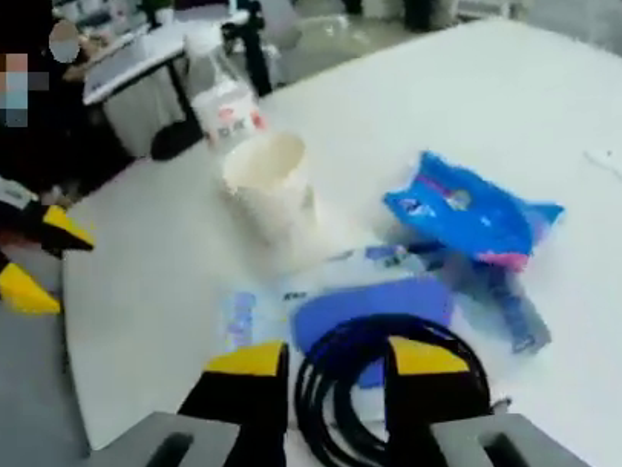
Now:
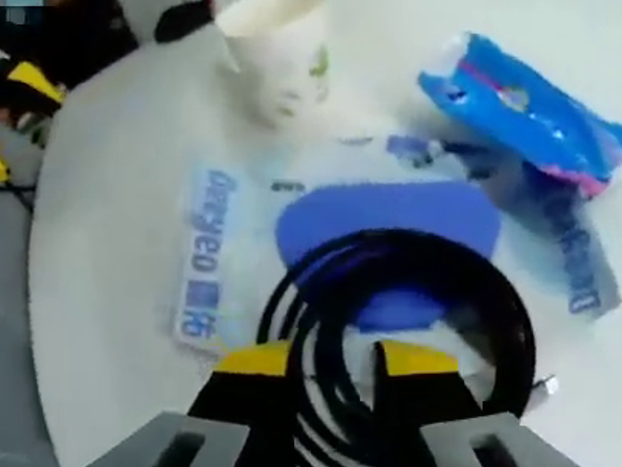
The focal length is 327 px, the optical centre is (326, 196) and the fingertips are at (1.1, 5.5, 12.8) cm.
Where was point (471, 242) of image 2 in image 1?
[433, 318]
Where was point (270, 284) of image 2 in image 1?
[293, 366]
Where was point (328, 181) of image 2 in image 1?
[324, 288]
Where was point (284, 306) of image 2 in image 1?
[305, 380]
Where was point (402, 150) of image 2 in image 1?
[376, 256]
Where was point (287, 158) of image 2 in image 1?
[290, 273]
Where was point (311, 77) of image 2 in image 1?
[302, 210]
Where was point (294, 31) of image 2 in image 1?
[288, 180]
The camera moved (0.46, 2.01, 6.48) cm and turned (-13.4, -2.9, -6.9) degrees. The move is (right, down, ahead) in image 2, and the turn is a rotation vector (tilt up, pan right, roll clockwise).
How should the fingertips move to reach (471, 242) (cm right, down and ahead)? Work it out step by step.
In image 1: (433, 318)
Lens distortion: large, but it has little effect on this depth
Corrected for the turn = (433, 318) rotated by (13.4, 2.9, 6.9) degrees = (434, 250)
Disparity in x = 434 - 471 = -37 px
Pixels from centre = 434 - 326 = 108 px
Depth = (focal length * move right - pixels from centre * move ahead) / disparity = (327 * 0.46 - 108 * 6.48) / (-37) = (150.42 - 699.84) / (-37) = -549.42 / (-37) = 14.8 cm
Right of the camera: about 7.2 cm
Down from the camera: about 2.3 cm
Offset = (right, down, depth) - fingertips = (7.2, 2.3, 14.8) - (1.1, 5.5, 12.8) = (6.1, -3.2, 2.0) cm
Would closing now pinch that exact spot? no
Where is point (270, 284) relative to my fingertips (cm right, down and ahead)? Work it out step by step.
In image 1: (293, 366)
Lens distortion: too large to triangulate
Depth: about 15.0 cm
Right of the camera: about -2.7 cm
Down from the camera: about 4.2 cm
Offset = (right, down, depth) - fingertips = (-2.7, 4.2, 15.0) - (1.1, 5.5, 12.8) = (-3.8, -1.3, 2.2) cm
Would closing now pinch that exact spot? no
